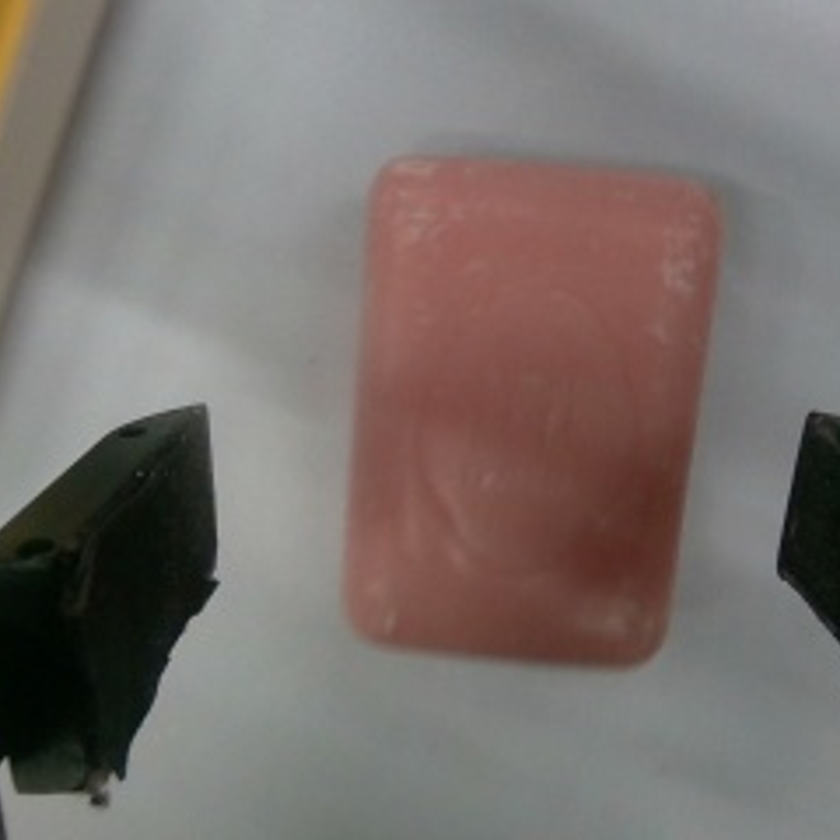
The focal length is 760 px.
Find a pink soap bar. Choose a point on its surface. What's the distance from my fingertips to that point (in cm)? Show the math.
Where the fingertips would meet: at (481, 478), depth ≈ 11.2 cm
Pink soap bar: at (540, 264), depth ≈ 10.6 cm
Ahead = object depth − fingertip depth = 10.6 − 11.2 = -0.6 cm
Right of the fingertips ≈ 0.8 cm
Down from the fingertips ≈ -3.0 cm
Total distance = √(ahead² + right² + down²) = √((-0.6)² + 0.8² + (-3.0)²) = 3.2 cm
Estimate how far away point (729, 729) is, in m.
0.152
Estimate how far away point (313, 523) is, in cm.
14.5
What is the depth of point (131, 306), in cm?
13.8
